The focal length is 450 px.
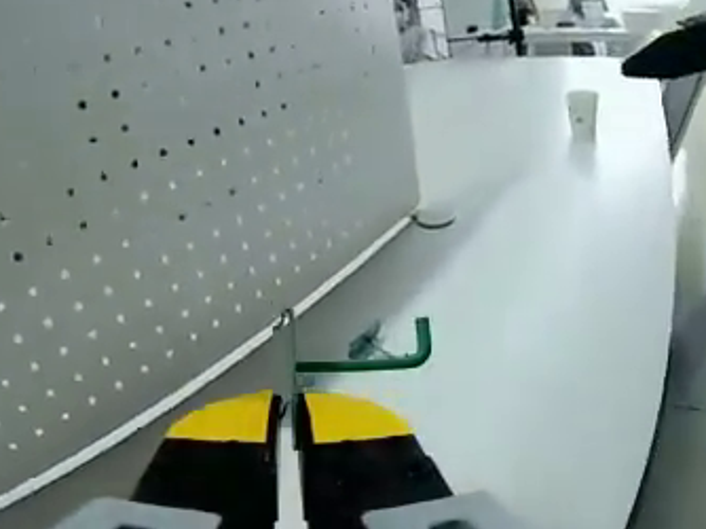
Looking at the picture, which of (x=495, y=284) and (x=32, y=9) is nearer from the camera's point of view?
(x=32, y=9)

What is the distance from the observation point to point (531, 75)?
1378mm

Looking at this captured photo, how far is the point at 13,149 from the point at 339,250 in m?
0.343

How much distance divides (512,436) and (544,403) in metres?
0.039

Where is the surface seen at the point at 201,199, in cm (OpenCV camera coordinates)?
(-11.7, -4.9, 33.1)

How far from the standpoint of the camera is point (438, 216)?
59.7 cm

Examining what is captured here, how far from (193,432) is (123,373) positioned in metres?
0.271

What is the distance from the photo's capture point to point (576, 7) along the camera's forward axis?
308.2cm

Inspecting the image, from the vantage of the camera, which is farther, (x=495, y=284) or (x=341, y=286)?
(x=341, y=286)

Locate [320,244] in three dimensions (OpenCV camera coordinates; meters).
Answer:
(-0.034, -0.021, 0.461)

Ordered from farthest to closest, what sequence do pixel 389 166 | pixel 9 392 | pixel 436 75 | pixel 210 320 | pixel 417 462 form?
pixel 436 75
pixel 389 166
pixel 210 320
pixel 9 392
pixel 417 462

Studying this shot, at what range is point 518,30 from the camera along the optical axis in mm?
1853

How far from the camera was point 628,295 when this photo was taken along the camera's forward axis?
0.386 m

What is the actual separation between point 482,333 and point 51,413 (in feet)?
1.180

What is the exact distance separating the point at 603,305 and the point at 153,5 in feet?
1.516

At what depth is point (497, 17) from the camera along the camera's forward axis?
1858 millimetres

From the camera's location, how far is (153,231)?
0.303m

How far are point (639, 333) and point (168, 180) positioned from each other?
41.7 cm

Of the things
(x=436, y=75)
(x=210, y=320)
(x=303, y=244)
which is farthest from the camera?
(x=436, y=75)

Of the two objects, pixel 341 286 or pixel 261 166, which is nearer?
pixel 261 166

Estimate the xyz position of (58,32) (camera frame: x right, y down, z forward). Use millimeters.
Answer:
(-181, -139, 205)

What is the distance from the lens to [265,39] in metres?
0.338

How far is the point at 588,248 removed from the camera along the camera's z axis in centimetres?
46.9
